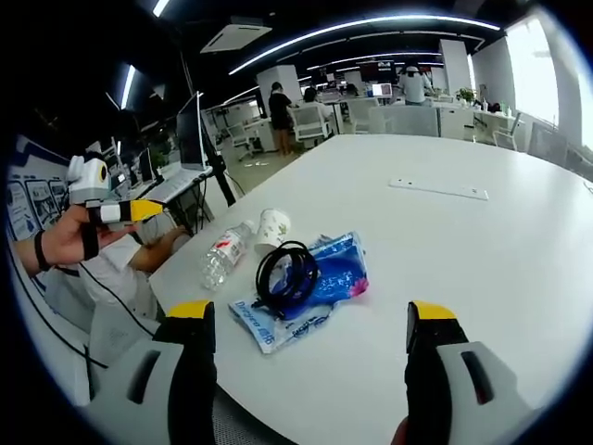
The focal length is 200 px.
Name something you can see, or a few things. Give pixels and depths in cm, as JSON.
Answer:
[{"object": "blue packet", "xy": [310, 289], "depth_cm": 26.5}]

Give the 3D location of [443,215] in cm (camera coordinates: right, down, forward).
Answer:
(29.8, -0.2, 35.0)

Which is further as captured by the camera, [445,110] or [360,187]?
[445,110]

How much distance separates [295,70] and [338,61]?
1.36m

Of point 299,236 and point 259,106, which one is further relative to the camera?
point 259,106

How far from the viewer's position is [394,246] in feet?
1.07

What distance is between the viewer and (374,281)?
0.913 ft

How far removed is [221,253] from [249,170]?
3495mm

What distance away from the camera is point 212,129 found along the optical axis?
467.7 cm

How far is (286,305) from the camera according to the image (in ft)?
0.84

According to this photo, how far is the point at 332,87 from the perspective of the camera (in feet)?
9.85

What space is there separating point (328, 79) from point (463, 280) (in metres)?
3.69

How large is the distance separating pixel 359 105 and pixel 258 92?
12.857 ft

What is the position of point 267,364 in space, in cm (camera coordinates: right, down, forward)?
(-5.1, 19.6, 20.1)

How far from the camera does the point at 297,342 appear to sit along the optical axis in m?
0.22

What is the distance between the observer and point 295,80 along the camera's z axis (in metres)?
4.63

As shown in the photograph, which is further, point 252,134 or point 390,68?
point 252,134

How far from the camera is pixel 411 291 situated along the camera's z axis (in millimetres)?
243
